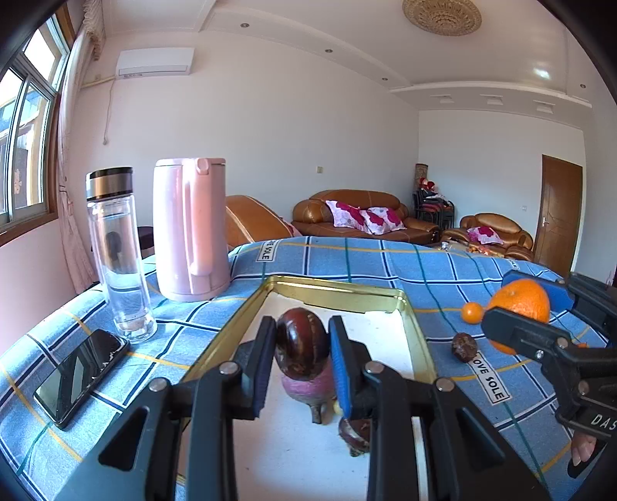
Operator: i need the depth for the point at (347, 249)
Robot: 46.4 cm
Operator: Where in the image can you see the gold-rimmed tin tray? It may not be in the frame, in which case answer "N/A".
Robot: (339, 296)
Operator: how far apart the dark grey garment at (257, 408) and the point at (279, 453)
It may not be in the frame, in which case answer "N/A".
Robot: N/A
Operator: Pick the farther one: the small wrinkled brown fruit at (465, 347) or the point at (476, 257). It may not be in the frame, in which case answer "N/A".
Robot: the point at (476, 257)
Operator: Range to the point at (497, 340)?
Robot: 8.4 cm
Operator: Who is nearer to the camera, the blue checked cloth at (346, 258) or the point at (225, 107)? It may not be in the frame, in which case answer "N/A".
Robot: the blue checked cloth at (346, 258)
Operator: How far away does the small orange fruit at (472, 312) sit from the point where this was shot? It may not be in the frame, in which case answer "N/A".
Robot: 29.3 cm
